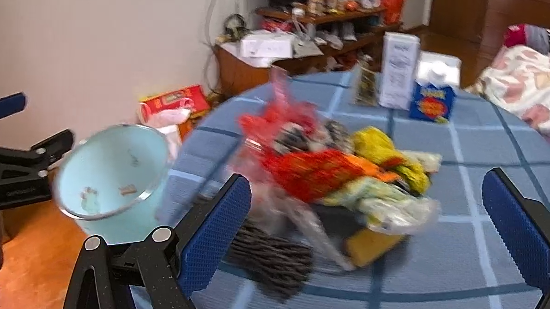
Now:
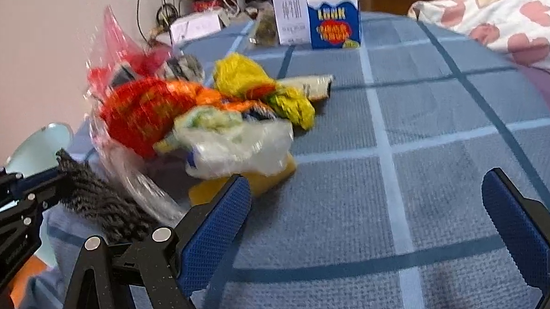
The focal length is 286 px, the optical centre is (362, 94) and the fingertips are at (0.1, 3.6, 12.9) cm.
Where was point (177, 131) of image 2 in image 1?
[354, 196]
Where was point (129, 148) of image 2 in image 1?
[297, 199]
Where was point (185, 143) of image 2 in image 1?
[367, 208]
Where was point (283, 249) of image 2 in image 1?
[413, 280]
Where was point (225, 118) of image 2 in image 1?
[389, 190]
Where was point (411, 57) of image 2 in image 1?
[490, 142]
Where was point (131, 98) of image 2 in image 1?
[316, 164]
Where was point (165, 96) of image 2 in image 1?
[345, 166]
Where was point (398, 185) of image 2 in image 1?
[485, 244]
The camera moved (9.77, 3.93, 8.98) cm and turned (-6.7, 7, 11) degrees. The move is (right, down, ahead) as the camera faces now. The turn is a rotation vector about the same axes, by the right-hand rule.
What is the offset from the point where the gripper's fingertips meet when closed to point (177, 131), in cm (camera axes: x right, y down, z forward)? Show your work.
Same point in image 1: (354, 196)
Lens distortion: too large to triangulate
Estimated depth ≈ 15.7 cm
Right of the camera ≈ -12.1 cm
Down from the camera ≈ 2.5 cm
From the fingertips = (right, down, depth) - fingertips = (-12.1, 2.5, 15.7) - (0.1, 3.6, 12.9) = (-12.2, -1.1, 2.8) cm
Between the fingers? no
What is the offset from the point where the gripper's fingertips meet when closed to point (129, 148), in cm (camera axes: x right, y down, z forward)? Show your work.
Same point in image 1: (297, 199)
Lens distortion: too large to triangulate
Estimated depth ≈ 15.7 cm
Right of the camera ≈ -17.4 cm
Down from the camera ≈ 4.0 cm
From the fingertips = (right, down, depth) - fingertips = (-17.4, 4.0, 15.7) - (0.1, 3.6, 12.9) = (-17.5, 0.4, 2.8) cm
Between the fingers? no
